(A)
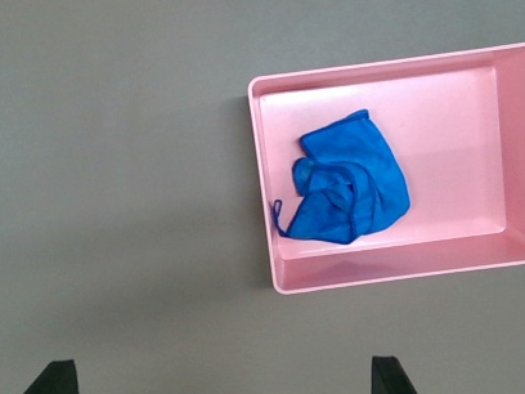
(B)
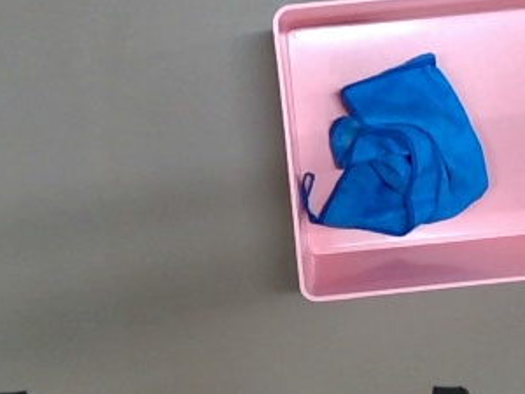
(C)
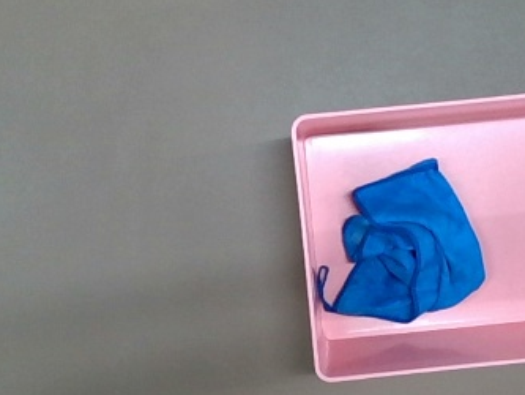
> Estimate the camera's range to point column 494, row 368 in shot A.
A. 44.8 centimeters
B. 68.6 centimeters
B
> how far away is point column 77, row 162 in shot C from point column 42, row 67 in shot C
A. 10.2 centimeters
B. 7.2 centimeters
A
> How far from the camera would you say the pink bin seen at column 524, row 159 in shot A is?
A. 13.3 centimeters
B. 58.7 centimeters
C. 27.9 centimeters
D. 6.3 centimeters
B
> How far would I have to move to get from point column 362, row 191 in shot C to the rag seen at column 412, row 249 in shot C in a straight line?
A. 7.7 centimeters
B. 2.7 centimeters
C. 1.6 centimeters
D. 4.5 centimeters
A
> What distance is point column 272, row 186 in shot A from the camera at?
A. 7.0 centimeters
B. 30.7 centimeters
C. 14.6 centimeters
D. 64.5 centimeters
D
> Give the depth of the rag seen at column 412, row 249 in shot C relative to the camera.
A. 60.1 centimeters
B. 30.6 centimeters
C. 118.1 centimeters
A
